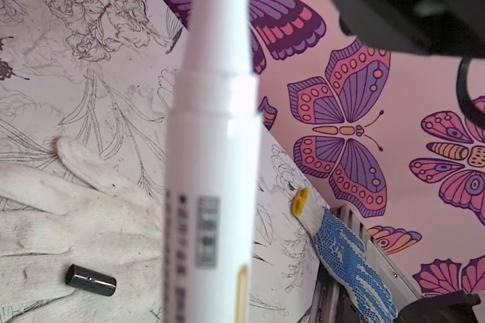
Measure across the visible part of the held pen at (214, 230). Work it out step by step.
Physical size ~ 1.1 cm
Endpoints: (165, 229), (253, 232)
Apparent size = sqrt((253 - 165)**2 + (232 - 229)**2) = 88 px
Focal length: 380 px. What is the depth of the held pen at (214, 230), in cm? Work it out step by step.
Depth = focal length * physical size / apparent size = 380 * 1.1 / 88 = 4.8 cm
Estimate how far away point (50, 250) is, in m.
0.267
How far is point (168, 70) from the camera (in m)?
0.505
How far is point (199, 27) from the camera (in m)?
0.047
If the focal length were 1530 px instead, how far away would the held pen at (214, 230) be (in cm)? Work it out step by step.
Depth = focal length * physical size / apparent size = 1530 * 1.1 / 88 = 19.1 cm
